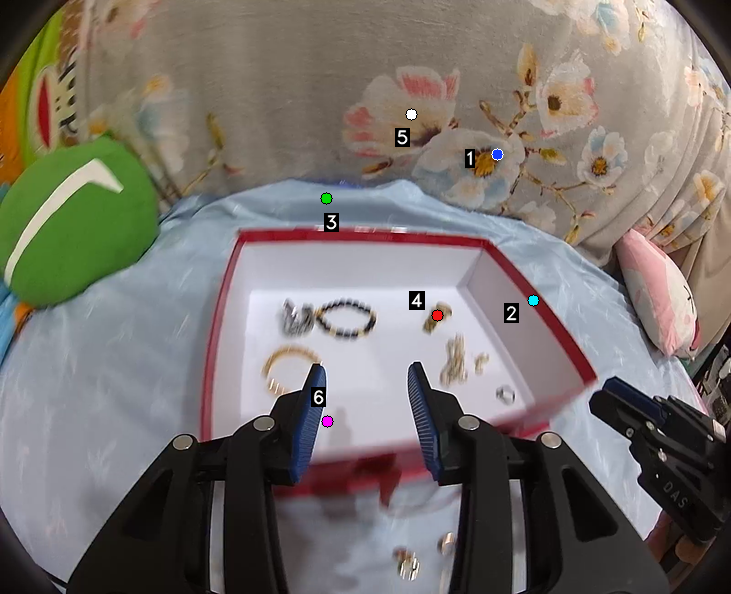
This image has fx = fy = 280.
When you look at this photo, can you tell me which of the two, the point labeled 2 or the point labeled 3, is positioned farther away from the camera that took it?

The point labeled 3.

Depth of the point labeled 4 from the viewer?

34.4 cm.

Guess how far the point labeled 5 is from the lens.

37.9 cm.

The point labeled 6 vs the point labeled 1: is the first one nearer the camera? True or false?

True.

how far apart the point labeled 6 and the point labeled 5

44.1 cm.

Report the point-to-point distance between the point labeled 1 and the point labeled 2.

30.5 cm.

